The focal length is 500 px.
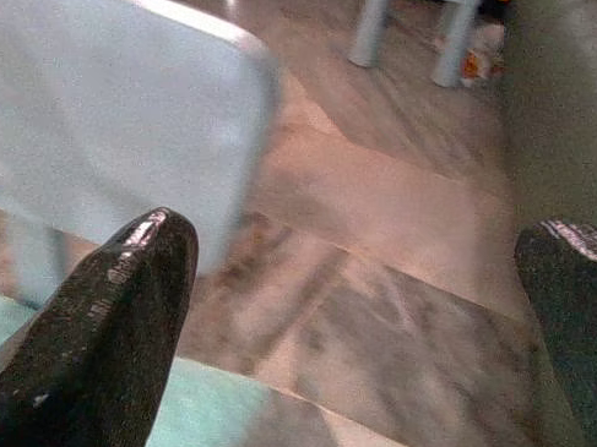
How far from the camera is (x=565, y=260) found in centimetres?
8.3

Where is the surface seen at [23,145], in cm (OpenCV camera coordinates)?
(-17.0, -4.9, 31.2)

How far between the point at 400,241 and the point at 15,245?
720mm

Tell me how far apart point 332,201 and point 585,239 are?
94.0 centimetres

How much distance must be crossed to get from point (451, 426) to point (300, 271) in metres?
0.35

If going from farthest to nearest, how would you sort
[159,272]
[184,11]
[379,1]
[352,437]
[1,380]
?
[379,1]
[352,437]
[184,11]
[159,272]
[1,380]

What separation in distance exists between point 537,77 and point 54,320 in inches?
40.89

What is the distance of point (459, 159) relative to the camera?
1.15 m

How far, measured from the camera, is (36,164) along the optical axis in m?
0.32

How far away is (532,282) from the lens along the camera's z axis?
9.9cm

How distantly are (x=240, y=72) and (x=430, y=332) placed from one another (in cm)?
72.5

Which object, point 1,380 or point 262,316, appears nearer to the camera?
point 1,380

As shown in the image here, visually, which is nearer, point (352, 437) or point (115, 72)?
point (115, 72)

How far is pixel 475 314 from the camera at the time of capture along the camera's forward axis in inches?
34.97

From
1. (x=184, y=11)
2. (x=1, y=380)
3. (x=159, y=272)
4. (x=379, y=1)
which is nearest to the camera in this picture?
(x=1, y=380)

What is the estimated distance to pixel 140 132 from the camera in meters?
0.28

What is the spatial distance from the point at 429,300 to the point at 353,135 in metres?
0.45

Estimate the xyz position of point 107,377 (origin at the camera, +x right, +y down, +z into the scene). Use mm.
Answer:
(-24, 20, 65)

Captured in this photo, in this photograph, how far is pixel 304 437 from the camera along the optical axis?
744 mm

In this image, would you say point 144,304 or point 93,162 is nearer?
point 144,304

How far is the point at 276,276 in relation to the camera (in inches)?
35.58

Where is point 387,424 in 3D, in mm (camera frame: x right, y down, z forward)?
(138, 309, 770)

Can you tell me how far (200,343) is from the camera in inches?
32.31
